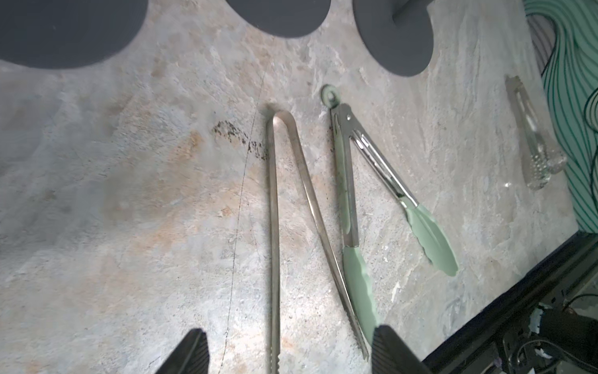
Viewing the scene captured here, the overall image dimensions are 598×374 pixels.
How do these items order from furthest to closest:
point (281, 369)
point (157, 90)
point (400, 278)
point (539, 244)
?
point (539, 244), point (400, 278), point (281, 369), point (157, 90)

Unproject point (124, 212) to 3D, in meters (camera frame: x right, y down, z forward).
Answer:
(-0.132, 0.018, 0.198)

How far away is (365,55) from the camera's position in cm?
33.2

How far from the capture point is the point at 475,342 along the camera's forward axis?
0.37 meters

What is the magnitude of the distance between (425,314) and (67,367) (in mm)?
349

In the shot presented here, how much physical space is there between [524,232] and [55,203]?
0.61 meters

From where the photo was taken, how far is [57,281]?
17.6 centimetres

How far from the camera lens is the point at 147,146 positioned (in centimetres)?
20.9

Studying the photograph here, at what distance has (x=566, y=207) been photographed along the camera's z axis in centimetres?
53.4

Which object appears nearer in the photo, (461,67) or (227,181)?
(227,181)

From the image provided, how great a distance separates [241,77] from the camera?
9.95 inches

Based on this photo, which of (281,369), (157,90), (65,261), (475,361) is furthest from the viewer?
(475,361)

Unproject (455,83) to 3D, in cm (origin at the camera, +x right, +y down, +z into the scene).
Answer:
(23.5, -14.7, 41.1)

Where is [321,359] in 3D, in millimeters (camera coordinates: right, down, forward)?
(21, 156, 263)

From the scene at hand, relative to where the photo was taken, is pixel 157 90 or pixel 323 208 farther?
pixel 323 208

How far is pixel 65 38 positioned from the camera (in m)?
0.19

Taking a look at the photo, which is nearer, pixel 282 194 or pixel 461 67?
pixel 282 194

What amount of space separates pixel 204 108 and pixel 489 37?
50.6 centimetres

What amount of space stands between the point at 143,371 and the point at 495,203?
489 millimetres

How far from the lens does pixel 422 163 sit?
14.10 inches

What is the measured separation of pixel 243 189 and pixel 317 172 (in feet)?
0.27

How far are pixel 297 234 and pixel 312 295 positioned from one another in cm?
5.8

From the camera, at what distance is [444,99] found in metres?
0.40
